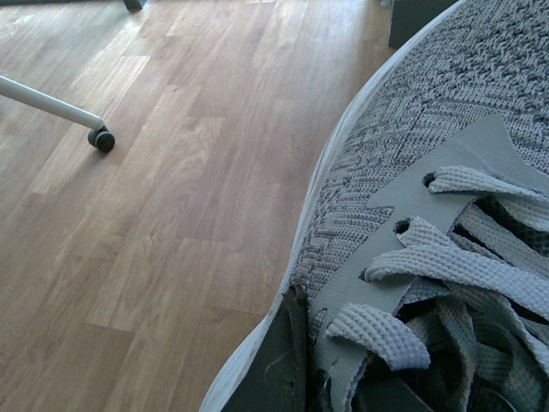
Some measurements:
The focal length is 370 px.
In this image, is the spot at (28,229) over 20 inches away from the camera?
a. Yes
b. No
a
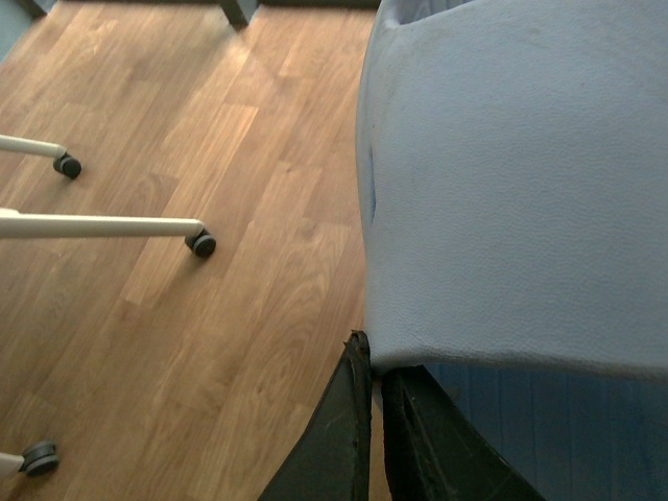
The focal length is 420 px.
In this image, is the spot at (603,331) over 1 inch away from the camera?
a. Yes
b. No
a
